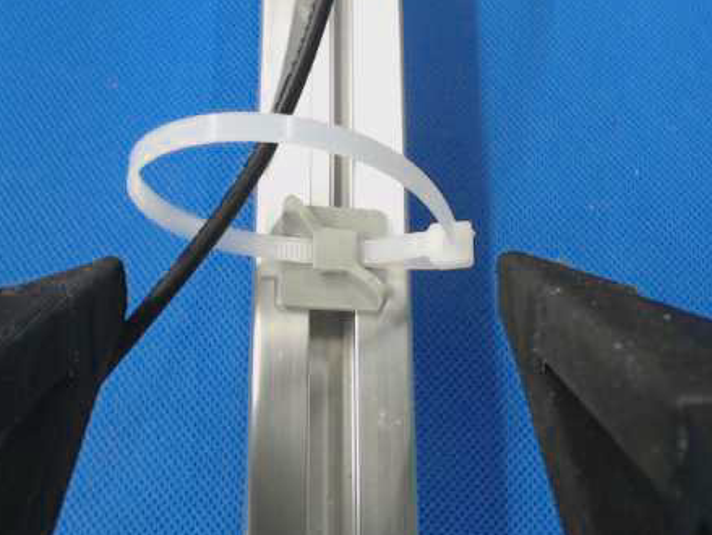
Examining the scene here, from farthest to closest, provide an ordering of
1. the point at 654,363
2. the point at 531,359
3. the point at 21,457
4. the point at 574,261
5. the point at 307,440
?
the point at 574,261
the point at 307,440
the point at 531,359
the point at 21,457
the point at 654,363

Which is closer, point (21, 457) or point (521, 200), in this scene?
point (21, 457)

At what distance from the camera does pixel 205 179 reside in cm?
22.9

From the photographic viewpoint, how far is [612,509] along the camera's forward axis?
0.121m

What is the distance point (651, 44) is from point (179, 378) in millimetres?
138

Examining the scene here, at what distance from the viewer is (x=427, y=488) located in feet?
0.679

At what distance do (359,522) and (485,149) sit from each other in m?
0.097

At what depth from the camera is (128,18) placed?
9.61 inches

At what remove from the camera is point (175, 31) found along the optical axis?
24.4cm

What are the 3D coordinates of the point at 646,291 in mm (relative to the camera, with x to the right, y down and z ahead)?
(62, 5, 229)

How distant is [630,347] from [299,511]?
88mm

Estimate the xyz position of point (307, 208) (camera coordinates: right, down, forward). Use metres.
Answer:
(-0.009, -0.011, 0.189)

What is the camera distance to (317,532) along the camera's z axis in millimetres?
182

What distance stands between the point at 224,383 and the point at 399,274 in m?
0.046

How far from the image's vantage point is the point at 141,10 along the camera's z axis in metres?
0.245

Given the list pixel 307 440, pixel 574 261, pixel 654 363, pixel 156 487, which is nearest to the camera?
pixel 654 363

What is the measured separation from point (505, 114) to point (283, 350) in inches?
3.50

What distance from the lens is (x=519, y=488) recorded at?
0.209m

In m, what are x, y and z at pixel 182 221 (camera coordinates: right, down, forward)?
(-0.029, -0.008, 0.176)

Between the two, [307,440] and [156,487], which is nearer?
[307,440]

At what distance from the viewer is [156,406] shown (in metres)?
0.209

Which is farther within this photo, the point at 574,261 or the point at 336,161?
the point at 574,261

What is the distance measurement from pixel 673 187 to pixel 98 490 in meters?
0.141
